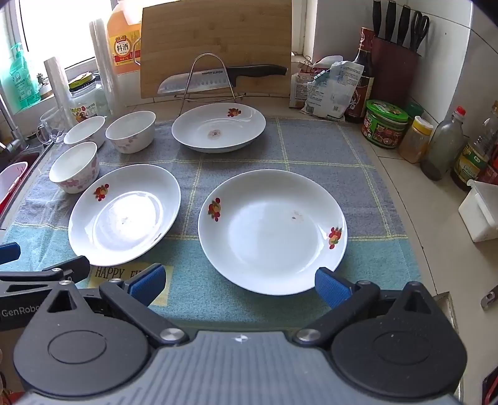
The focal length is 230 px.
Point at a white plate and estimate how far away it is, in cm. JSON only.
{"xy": [268, 241], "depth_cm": 28.4}
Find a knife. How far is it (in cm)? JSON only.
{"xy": [211, 79], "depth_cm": 44.3}
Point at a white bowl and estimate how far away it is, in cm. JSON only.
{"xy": [71, 162], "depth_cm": 35.7}
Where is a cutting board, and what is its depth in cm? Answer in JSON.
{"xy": [244, 31], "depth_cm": 39.3}
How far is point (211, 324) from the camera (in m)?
0.225
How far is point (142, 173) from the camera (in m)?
0.340
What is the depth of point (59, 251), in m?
0.273
